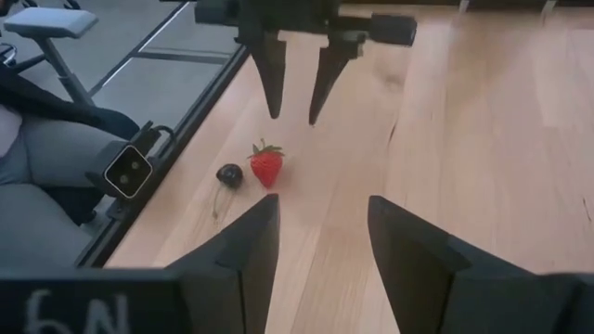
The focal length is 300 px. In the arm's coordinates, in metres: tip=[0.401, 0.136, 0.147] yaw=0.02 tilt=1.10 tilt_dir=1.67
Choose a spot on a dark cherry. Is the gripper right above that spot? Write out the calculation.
Dark cherry: at (229, 174)
Where the gripper would land: (339, 326)
Error right in the image ~ -0.097 m
Error up in the image ~ 0.137 m
Image right, in the arm's axes = (cos(yaw), sin(yaw)) = (cos(0.02), sin(0.02)) = (1.000, 0.020)
Image up, in the arm's axes = (-sin(yaw), cos(yaw)) = (-0.020, 1.000)
Move = error right * image right + error up * image up = -0.097 * (1.000, 0.020) + 0.137 * (-0.020, 1.000) = (-0.100, 0.135) m
New position = tip + move = (0.401, 0.136) + (-0.100, 0.135) = (0.301, 0.271) m
Length of the move = sqrt((-0.100)**2 + 0.135**2) = 0.168 m
Lined up (within 0.02 m)? 0.168 >= 0.02, so no
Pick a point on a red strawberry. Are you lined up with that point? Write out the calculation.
Red strawberry: at (266, 157)
Where the gripper would land: (339, 326)
Error right in the image ~ -0.057 m
Error up in the image ~ 0.145 m
Image right, in the arm's axes = (cos(yaw), sin(yaw)) = (cos(0.02), sin(0.02)) = (1.000, 0.020)
Image up, in the arm's axes = (-sin(yaw), cos(yaw)) = (-0.020, 1.000)
Move = error right * image right + error up * image up = -0.057 * (1.000, 0.020) + 0.145 * (-0.020, 1.000) = (-0.060, 0.144) m
New position = tip + move = (0.401, 0.136) + (-0.060, 0.144) = (0.341, 0.280) m
Length of the move = sqrt((-0.060)**2 + 0.144**2) = 0.156 m
Lined up (within 0.02 m)? 0.156 >= 0.02, so no
